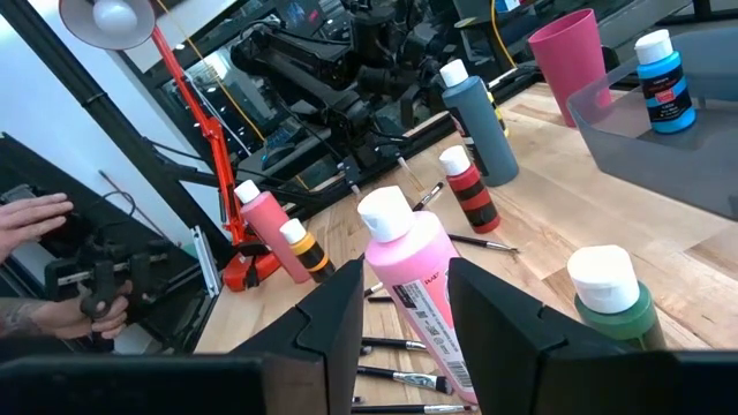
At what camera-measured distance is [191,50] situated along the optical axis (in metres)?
3.711

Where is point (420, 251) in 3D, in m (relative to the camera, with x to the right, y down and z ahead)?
(0.025, 0.024, 0.204)

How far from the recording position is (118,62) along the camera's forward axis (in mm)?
3035

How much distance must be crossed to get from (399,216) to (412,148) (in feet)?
1.932

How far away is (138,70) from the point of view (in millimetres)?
3163

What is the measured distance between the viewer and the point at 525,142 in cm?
55.2

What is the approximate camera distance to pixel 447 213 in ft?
1.639

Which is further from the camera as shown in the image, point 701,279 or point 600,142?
point 600,142

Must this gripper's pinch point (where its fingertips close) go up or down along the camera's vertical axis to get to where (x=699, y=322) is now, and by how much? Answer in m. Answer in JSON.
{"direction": "down", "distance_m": 0.052}

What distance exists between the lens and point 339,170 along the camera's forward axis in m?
0.853

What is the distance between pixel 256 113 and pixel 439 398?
376.1 centimetres

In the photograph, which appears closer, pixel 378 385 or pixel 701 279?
pixel 701 279

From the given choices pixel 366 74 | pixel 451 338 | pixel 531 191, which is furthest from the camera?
pixel 366 74

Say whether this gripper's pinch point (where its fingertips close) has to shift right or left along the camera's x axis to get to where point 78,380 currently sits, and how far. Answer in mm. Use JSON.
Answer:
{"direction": "left", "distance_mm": 38}

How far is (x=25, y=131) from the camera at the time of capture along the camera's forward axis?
282.3cm

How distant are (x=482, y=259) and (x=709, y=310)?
0.183m

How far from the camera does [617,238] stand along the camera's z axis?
1.035ft

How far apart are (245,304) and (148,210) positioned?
3.234 metres

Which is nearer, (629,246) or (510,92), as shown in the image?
(629,246)

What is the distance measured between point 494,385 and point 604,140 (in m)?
0.375

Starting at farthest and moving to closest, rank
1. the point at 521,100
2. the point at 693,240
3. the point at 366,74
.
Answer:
1. the point at 521,100
2. the point at 366,74
3. the point at 693,240

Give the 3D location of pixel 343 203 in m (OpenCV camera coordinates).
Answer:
(-0.066, -0.009, 0.760)

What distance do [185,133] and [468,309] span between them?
378.3 cm

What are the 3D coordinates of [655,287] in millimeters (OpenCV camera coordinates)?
(198, 56, 261)

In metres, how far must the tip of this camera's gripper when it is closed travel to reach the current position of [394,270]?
0.097

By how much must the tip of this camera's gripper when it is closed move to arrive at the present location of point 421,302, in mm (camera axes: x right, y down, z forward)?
(16, 35, 102)

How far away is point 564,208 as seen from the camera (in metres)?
0.385
